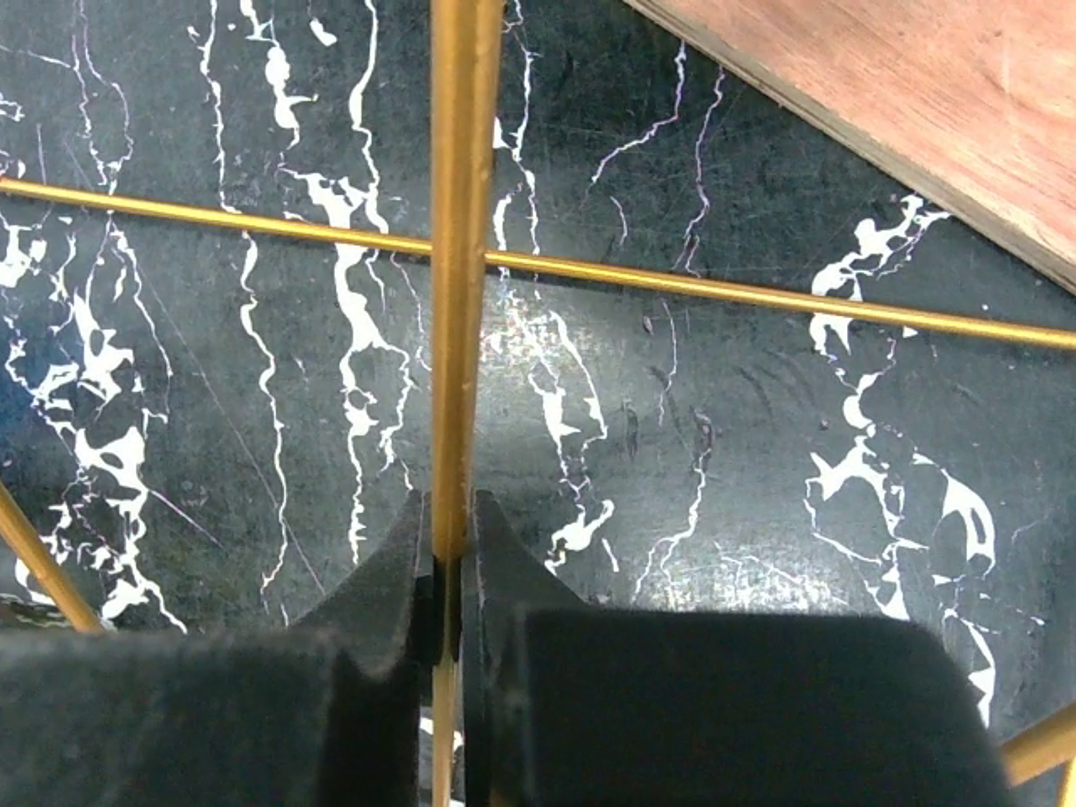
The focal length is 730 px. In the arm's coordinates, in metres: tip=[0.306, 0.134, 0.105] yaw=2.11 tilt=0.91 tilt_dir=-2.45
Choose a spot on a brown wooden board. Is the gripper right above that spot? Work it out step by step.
Brown wooden board: pixel (1002, 100)
Spot straight below the gripper: (488, 469)
Error right in the image ~ 0.149 m
Error up in the image ~ 0.104 m
Image right, in the arm's axes = (cos(yaw), sin(yaw)) = (cos(2.11), sin(2.11)) = (-0.513, 0.858)
Image up, in the arm's axes = (-sin(yaw), cos(yaw)) = (-0.858, -0.513)
Move = error right * image right + error up * image up = 0.149 * (-0.513, 0.858) + 0.104 * (-0.858, -0.513) = (-0.166, 0.074) m
Goal = tip + move = (0.306, 0.134) + (-0.166, 0.074) = (0.140, 0.208) m
Length of the move = sqrt((-0.166)**2 + 0.074**2) = 0.182 m
Lined up (within 0.02 m)? 0.182 >= 0.02, so no
